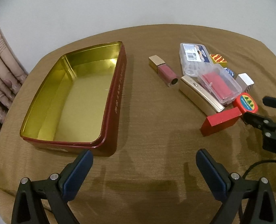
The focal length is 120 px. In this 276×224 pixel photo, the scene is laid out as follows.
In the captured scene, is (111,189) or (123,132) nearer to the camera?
(111,189)

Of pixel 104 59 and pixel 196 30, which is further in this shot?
pixel 196 30

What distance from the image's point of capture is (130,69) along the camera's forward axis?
27.1 centimetres

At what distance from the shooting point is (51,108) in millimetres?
229

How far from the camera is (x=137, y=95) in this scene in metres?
0.225

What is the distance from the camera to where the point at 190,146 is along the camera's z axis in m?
0.159

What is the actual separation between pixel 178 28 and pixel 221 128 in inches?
16.63

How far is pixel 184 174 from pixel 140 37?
15.65 inches

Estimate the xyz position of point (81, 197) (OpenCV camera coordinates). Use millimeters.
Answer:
(-87, 126, 139)

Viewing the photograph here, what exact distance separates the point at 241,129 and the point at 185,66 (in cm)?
15.4

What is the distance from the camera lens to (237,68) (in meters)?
0.230

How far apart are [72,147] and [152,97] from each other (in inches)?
5.95

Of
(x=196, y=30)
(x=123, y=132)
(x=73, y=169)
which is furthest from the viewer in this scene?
(x=196, y=30)

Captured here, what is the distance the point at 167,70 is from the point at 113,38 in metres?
0.292

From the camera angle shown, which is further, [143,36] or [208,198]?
[143,36]

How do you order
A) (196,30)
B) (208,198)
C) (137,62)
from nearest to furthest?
(208,198), (137,62), (196,30)

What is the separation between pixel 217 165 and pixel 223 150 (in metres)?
0.102

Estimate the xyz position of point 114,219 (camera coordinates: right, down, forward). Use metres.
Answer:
(-0.034, 0.143, 0.117)

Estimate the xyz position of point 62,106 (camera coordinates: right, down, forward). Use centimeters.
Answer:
(-16.9, -1.3, 24.2)

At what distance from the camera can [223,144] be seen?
5.86 inches

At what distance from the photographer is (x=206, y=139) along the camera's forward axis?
6.25 inches

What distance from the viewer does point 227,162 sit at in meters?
0.133

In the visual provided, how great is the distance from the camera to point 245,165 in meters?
0.122
